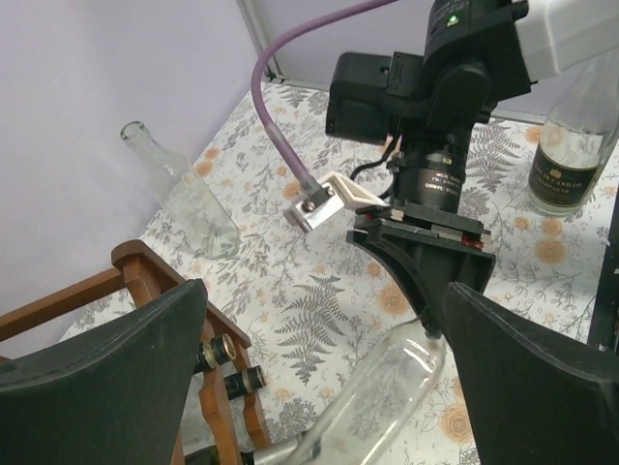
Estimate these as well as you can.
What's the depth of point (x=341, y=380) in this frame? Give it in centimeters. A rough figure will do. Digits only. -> 53
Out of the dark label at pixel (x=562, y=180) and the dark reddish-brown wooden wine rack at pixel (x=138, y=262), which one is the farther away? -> dark label
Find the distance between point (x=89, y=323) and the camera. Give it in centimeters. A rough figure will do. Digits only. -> 68
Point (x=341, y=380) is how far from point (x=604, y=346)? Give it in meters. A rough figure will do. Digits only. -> 0.32
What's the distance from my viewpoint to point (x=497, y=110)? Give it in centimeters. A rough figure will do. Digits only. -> 73
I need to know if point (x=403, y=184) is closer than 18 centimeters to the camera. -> no
